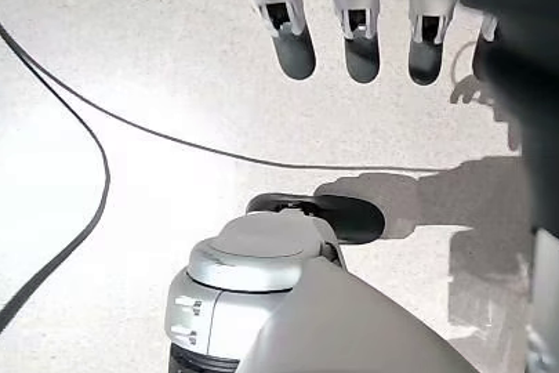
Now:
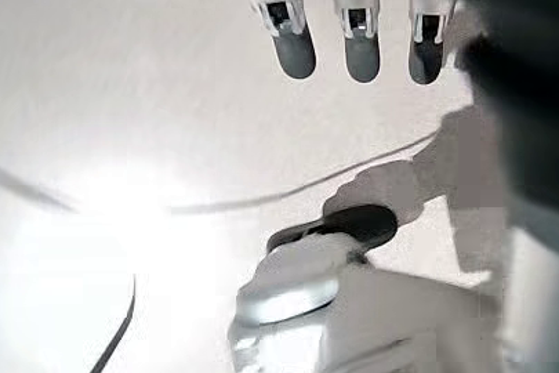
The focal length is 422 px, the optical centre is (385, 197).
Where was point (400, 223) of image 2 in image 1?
[389, 234]
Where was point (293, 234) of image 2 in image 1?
[279, 201]
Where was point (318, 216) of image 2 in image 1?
[310, 194]
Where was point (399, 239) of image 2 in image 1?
[381, 245]
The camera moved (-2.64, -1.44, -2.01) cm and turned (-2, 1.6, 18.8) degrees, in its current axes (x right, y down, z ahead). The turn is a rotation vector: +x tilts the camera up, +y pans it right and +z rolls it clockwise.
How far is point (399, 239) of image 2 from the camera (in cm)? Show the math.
Same point in image 1: (381, 245)
Lens distortion: small
Corrected for the turn = (381, 245) rotated by (2, -1.6, -18.8) degrees = (383, 231)
Disparity in x = 383 − 399 = -16 px
Pixels from centre = 383 − 385 = -2 px
Depth = (focal length × move right − pixels from centre × move ahead) ÷ disparity = (422 × (-2.64) − (-2) × (-2.01)) ÷ (-16) = (-1114.08 − 4.02) ÷ (-16) = -1118.1 ÷ (-16) = 69.9 cm
